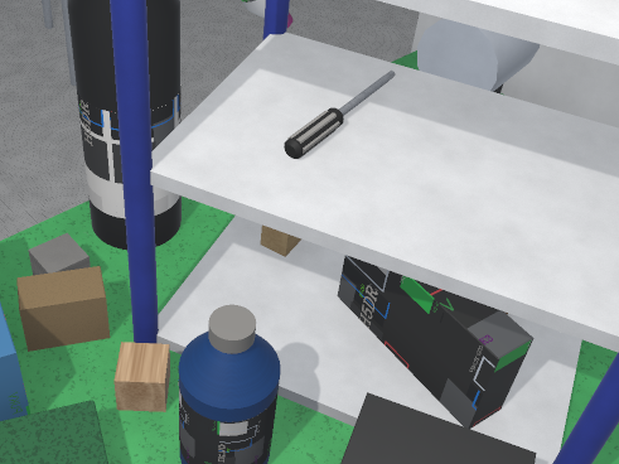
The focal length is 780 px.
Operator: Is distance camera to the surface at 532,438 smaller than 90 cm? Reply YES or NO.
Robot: YES
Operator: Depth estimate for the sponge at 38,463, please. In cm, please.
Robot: Looks like 51.7 cm.
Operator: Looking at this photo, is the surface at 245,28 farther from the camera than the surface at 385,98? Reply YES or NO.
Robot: YES
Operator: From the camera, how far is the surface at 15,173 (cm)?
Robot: 205.0 cm, roughly.
